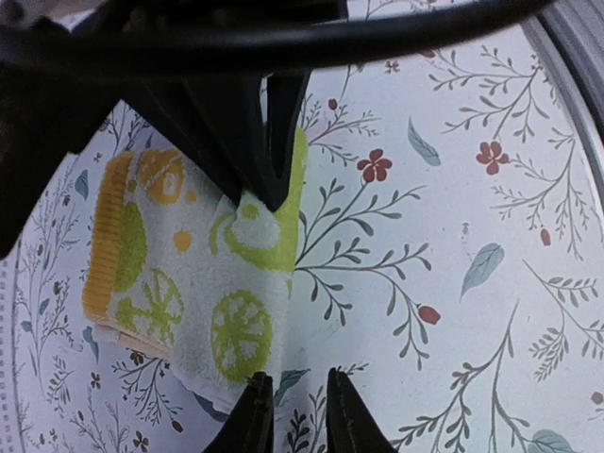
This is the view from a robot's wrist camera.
| the surface at 175,225 depth estimate (millimetres) | 161 |
| camera range to the surface at 560,212 (millimetres) | 124 |
| dist the surface at 209,316 to the surface at 175,225 (millimetres) | 61 |
| the surface at 184,141 distance to camera (millimetres) | 113 |
